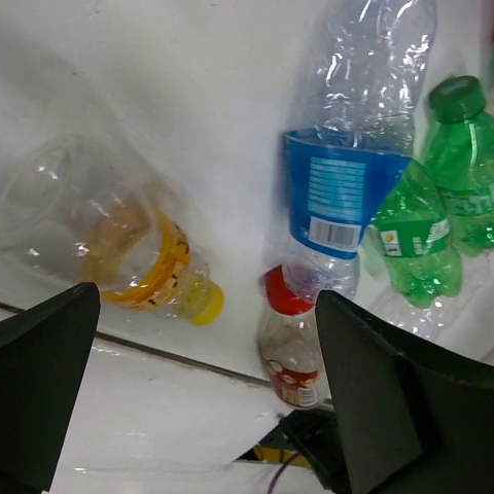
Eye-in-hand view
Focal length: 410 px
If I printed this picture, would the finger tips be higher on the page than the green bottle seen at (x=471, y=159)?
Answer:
No
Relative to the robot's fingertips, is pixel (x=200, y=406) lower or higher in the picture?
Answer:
Lower
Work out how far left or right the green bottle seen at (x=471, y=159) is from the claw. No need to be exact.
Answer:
19 centimetres to the right
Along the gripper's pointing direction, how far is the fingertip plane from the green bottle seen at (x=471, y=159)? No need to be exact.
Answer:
Approx. 16 centimetres
